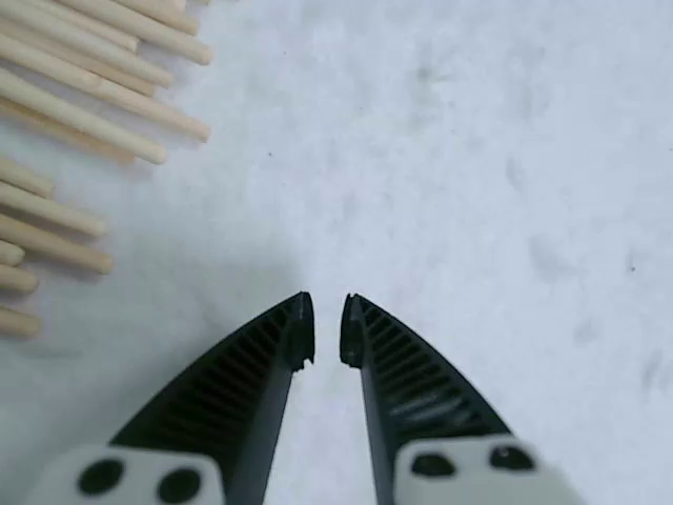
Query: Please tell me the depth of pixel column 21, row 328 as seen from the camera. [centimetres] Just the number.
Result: 12.5
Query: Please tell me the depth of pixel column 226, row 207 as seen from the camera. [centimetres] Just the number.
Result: 15.4
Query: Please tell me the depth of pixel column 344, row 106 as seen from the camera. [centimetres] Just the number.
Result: 17.0
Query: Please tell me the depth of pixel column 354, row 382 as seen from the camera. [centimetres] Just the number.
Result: 16.9
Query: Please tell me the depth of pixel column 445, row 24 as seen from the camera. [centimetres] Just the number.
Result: 18.6
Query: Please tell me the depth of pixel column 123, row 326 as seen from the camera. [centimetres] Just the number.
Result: 14.2
